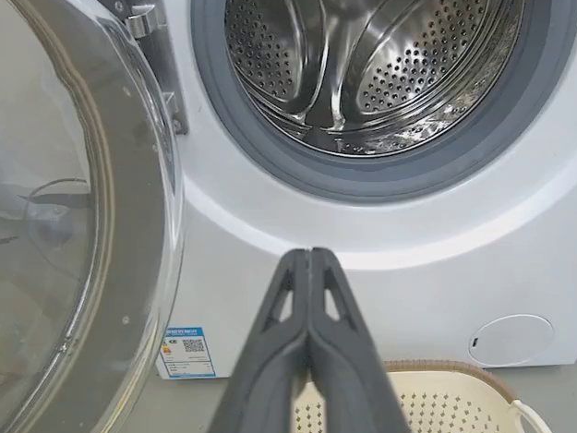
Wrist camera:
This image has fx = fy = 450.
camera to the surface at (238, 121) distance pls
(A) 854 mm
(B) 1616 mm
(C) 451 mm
(C)
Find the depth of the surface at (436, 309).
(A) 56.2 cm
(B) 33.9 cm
(A)
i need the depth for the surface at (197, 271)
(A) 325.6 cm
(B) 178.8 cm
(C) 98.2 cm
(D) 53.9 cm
(D)
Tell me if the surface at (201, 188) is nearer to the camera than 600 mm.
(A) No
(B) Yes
(B)
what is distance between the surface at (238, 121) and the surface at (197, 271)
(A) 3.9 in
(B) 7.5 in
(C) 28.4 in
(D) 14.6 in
(B)
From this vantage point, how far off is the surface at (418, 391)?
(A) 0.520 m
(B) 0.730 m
(A)
